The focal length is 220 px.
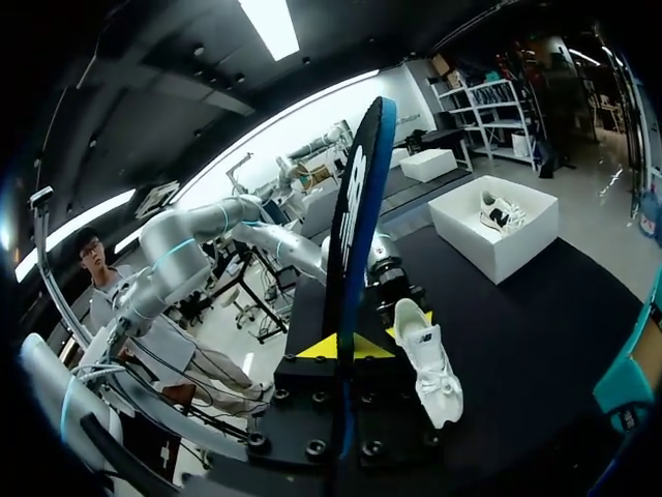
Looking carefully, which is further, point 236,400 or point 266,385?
point 266,385

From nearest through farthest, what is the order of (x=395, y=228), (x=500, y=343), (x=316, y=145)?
(x=500, y=343) → (x=395, y=228) → (x=316, y=145)

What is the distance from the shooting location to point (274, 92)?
3.48 meters

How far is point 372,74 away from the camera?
3454mm

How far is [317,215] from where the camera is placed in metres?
1.93

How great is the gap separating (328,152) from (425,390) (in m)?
4.37

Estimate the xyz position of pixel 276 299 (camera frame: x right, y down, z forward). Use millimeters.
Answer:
(-683, 439, 2018)

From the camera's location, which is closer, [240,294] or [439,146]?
[439,146]

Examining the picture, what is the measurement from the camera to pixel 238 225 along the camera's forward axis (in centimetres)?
68.8

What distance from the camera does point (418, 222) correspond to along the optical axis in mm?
972

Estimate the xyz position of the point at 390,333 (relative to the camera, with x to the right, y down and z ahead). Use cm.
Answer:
(10.8, 19.6, 50.5)

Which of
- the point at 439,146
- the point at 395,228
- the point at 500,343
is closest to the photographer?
the point at 500,343

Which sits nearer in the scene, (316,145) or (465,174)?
(465,174)

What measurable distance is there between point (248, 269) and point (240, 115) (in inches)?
135.29

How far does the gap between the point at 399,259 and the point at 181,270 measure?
1.704ft

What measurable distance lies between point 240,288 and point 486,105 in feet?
17.21

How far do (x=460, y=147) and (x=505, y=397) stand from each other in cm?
399.2

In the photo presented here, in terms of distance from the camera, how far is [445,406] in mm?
275

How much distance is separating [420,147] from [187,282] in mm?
3692

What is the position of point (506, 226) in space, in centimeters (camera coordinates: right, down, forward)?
(50.7, -9.1, 55.1)

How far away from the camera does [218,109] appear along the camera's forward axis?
10.438ft

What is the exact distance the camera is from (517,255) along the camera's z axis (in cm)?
44.2

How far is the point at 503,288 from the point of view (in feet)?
1.51
